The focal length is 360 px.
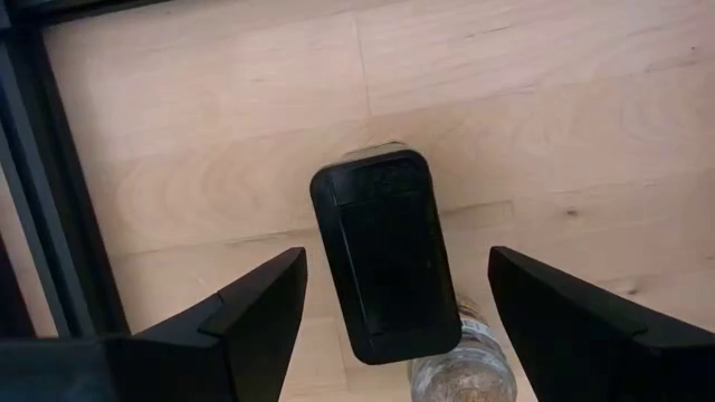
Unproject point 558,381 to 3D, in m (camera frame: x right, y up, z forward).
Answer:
(0.040, -0.036, 0.073)

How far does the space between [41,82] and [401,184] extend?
171 mm

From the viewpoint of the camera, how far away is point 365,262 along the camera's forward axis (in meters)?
0.110

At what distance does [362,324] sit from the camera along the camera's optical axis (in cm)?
11.5

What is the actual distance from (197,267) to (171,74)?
0.093m

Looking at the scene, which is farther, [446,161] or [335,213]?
[446,161]

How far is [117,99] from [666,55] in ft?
0.795

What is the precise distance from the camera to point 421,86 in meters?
0.158

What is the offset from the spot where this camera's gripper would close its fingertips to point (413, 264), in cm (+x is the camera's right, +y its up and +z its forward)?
(0.6, 0.1, 0.0)

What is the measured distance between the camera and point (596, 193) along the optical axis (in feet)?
0.536

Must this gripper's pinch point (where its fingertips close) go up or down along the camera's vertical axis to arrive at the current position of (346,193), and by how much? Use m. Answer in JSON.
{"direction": "up", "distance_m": 0.022}

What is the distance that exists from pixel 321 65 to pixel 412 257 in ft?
0.320

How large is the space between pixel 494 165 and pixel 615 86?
6.0 centimetres

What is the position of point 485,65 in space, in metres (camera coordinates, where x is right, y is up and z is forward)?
(0.054, 0.060, 0.155)

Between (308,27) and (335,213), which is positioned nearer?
(335,213)

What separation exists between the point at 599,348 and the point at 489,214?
11.0 cm

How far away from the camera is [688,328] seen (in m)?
0.060

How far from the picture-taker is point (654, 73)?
5.97 inches

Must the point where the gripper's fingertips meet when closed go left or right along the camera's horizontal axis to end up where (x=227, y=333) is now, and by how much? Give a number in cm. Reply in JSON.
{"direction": "left", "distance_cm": 3.1}

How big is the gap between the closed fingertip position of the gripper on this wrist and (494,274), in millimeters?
29

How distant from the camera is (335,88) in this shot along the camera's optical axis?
0.160 m

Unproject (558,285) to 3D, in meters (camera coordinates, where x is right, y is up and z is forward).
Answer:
(0.042, -0.017, 0.077)

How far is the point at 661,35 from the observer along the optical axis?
0.148 metres

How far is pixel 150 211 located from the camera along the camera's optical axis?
17.7 centimetres
